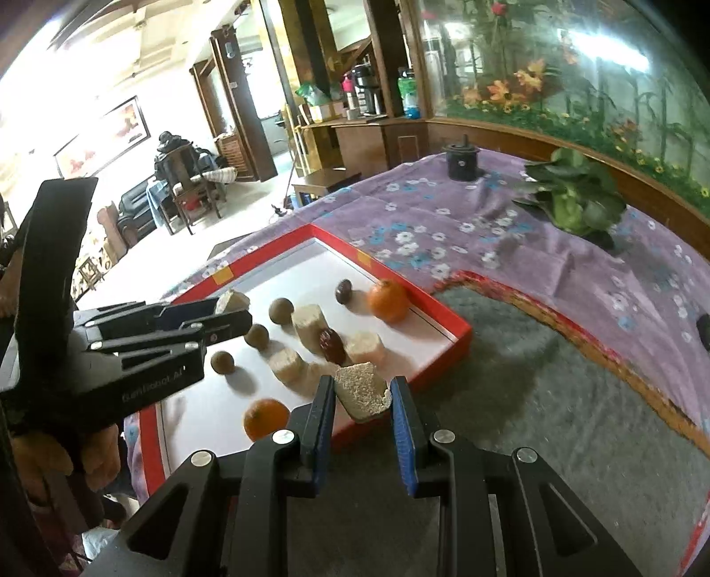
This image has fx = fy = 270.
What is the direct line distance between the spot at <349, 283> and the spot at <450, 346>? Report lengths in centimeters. 12.2 centimetres.
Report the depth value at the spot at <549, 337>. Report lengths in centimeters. 18.1 centimetres.
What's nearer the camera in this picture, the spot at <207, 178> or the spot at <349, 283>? The spot at <349, 283>.
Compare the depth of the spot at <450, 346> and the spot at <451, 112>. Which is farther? The spot at <451, 112>.
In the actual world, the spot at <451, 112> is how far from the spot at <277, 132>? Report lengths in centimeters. 345.5 centimetres.
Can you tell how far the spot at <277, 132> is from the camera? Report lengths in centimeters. 343.1 centimetres.
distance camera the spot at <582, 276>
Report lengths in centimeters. 22.6 centimetres.
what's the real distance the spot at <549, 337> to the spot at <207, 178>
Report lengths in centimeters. 321.6 centimetres.
